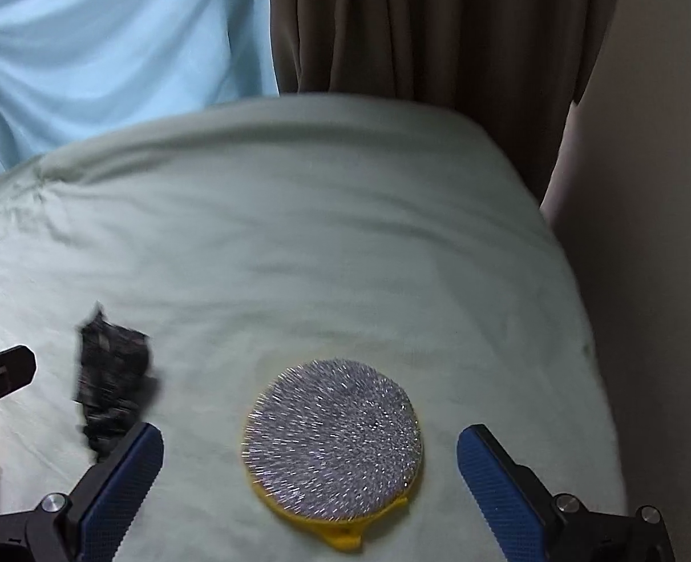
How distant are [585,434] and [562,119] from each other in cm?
55.8

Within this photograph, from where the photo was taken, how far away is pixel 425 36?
0.50 m

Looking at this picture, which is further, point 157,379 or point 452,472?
point 157,379

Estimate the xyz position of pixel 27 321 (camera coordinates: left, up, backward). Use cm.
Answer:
(32.8, -2.9, -25.2)

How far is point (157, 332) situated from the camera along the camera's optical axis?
9.54 inches

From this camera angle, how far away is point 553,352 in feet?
0.73

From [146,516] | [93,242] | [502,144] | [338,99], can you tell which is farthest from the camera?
[502,144]

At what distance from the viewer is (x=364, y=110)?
1.462ft

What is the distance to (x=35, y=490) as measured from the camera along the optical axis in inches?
5.68

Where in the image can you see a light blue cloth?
(107, 35)

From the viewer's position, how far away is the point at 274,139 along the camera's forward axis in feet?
1.41

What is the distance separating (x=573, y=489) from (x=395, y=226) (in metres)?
0.25

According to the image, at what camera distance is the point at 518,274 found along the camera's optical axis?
0.27 metres

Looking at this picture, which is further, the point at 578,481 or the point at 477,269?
the point at 477,269

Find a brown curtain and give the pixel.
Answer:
(421, 12)

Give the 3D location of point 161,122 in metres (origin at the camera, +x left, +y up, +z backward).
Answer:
(0.278, 0.261, -0.460)

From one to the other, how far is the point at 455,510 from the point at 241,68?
886mm

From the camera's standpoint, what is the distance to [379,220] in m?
0.32

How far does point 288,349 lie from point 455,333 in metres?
0.12
